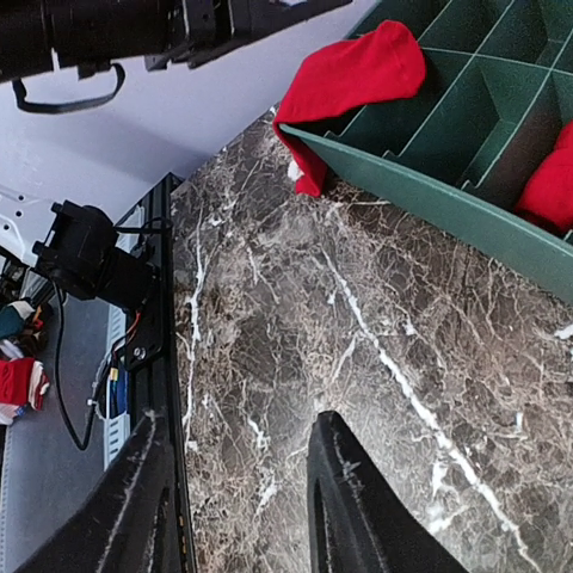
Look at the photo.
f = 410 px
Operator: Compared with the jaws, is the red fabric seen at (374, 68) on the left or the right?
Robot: Right
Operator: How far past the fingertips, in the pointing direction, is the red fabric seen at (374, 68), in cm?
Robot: About 27.0cm
